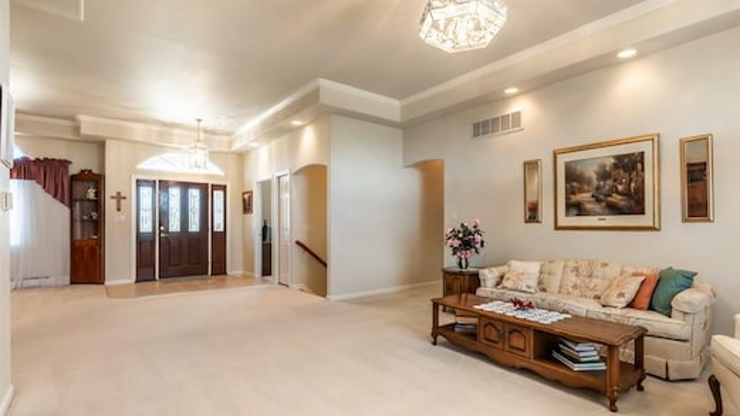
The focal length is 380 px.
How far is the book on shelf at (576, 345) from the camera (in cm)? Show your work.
Opposite edges: (559, 343), (599, 349)
Real size ~ 29.8 cm
Size in pixels = sqrt((599 - 559)**2 + (349 - 343)**2) = 40 px
Depth = focal length * real size / size in pixels = 380 * 29.8 / 40 = 283.1 cm
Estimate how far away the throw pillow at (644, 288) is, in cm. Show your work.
Opposite edges: (655, 271), (637, 309)
Real size ~ 37.6 cm
Size in pixels = sqrt((655 - 637)**2 + (309 - 271)**2) = 42 px
Depth = focal length * real size / size in pixels = 380 * 37.6 / 42 = 340.2 cm
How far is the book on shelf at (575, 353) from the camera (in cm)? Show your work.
Opposite edges: (558, 351), (600, 354)
Real size ~ 30.1 cm
Size in pixels = sqrt((600 - 558)**2 + (354 - 351)**2) = 42 px
Depth = focal length * real size / size in pixels = 380 * 30.1 / 42 = 272.3 cm
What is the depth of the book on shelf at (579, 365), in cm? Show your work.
Opposite edges: (553, 357), (606, 367)
Real size ~ 39.2 cm
Size in pixels = sqrt((606 - 553)**2 + (367 - 357)**2) = 54 px
Depth = focal length * real size / size in pixels = 380 * 39.2 / 54 = 275.9 cm
